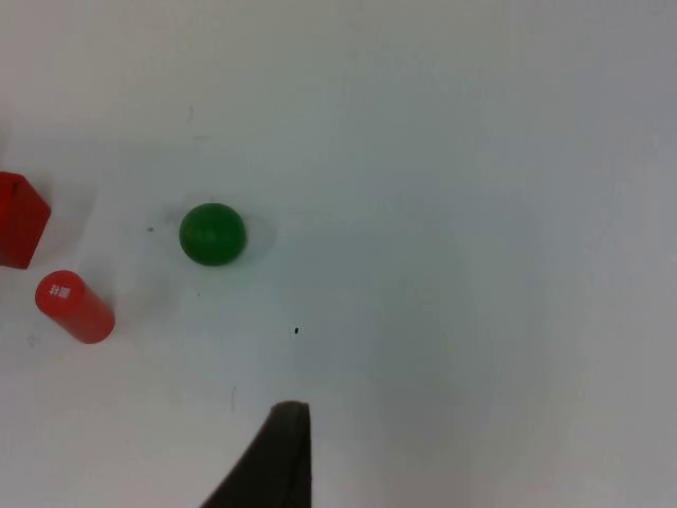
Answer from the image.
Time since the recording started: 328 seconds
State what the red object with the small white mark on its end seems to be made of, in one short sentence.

It seems to be made of plastic or painted wood.

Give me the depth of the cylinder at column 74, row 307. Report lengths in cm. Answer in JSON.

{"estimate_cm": 38.4}

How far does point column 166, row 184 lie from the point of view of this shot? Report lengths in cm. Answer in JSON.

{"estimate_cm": 49.0}

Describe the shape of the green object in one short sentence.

The green object is round, like a ball.

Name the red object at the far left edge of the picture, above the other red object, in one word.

Block

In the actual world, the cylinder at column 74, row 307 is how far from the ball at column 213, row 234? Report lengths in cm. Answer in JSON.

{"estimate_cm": 9.8}

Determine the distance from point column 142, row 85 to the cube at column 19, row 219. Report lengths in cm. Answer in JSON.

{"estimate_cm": 15.8}

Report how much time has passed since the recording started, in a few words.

328 seconds

